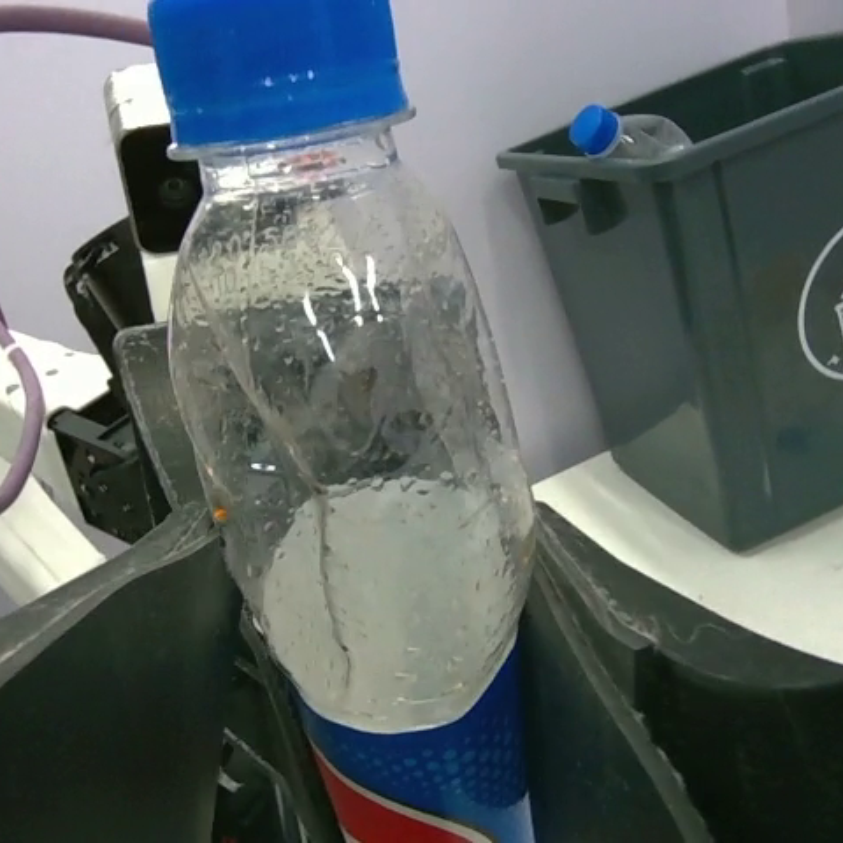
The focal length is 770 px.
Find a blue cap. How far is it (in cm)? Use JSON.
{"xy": [278, 69], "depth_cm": 8.6}
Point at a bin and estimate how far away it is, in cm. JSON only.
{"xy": [775, 262], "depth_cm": 51.3}
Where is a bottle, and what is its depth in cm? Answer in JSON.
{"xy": [331, 341], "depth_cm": 9.2}
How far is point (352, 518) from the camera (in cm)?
10.0
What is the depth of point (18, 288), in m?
0.665
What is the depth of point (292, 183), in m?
0.092
